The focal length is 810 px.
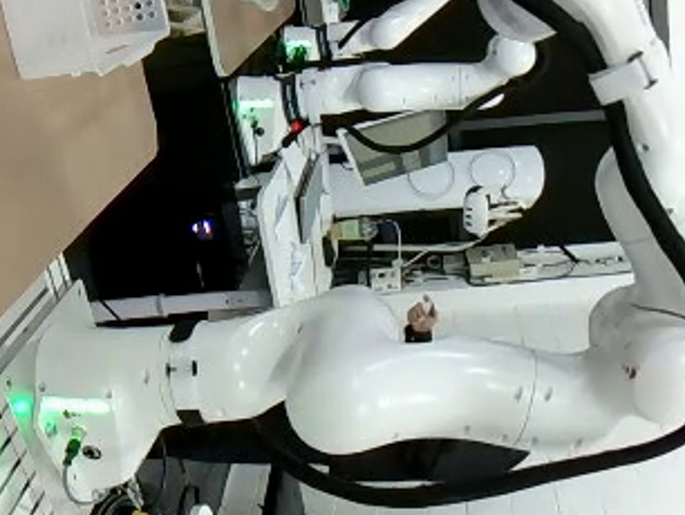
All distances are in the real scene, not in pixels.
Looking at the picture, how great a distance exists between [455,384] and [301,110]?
124.0 cm

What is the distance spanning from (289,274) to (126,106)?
4.315 feet

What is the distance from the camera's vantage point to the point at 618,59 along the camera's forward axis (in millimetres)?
671

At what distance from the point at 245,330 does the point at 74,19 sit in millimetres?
377

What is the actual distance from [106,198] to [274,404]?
10.84 inches

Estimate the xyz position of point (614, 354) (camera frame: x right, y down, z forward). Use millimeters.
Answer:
(276, 95, 785)

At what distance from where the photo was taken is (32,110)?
639mm

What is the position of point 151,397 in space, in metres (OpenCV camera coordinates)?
(-0.201, 0.145, 0.823)

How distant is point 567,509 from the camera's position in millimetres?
3129

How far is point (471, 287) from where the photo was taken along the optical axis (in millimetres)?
4858

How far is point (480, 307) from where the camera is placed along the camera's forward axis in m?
4.639

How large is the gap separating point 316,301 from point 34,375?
31.7cm

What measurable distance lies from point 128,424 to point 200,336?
0.405ft

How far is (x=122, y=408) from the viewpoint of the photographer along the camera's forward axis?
2.697 ft

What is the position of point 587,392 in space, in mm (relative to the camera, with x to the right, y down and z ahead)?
(248, 133, 783)

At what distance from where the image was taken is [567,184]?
4884 millimetres

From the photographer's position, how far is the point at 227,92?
1820 mm

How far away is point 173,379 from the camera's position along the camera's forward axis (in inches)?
32.13
